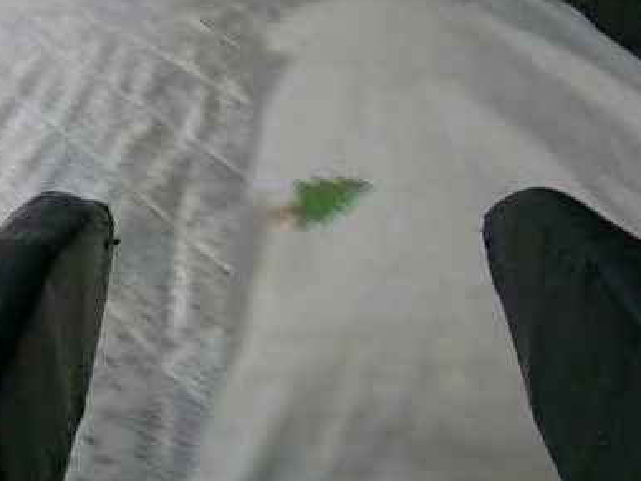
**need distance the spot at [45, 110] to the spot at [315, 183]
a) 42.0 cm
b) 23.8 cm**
a

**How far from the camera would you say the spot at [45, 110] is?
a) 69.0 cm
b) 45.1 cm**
a

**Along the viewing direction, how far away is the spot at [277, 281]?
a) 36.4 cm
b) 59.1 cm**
a

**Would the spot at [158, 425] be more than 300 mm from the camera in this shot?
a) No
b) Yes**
b

